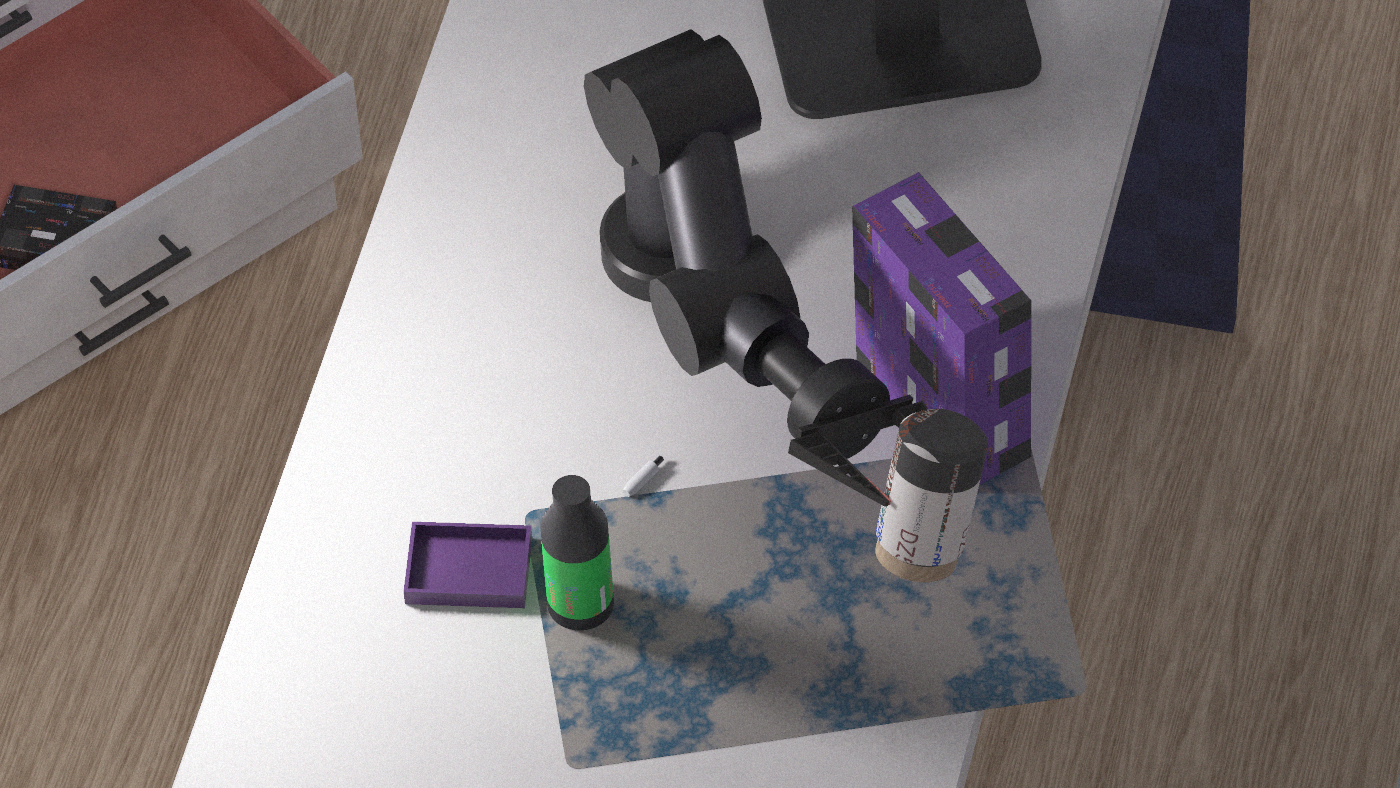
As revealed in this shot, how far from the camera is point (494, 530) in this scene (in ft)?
17.169

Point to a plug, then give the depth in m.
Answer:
(642, 476), 5.264 m

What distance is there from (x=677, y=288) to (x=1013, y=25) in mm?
539

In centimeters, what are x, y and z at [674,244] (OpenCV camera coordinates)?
(-2.0, -11.9, 519.1)

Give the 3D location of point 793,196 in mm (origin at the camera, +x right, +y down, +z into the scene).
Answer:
(79, -166, 5457)

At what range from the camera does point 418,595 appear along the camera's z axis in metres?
5.196

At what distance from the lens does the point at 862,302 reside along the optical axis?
17.269 feet

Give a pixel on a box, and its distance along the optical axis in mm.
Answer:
(942, 317), 5121 mm

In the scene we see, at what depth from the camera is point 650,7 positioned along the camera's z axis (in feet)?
18.356

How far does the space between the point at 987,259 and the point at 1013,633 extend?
29.8 centimetres

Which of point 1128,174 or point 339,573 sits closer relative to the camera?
point 339,573

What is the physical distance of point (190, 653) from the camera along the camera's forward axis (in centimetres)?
634.0

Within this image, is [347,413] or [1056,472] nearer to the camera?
[347,413]

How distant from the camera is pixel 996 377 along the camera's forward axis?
16.943ft

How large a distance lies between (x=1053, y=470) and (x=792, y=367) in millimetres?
1353

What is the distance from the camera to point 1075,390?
650.2 centimetres

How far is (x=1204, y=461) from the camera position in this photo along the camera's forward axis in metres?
6.441

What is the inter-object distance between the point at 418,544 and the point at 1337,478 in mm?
1460

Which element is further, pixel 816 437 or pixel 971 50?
pixel 971 50
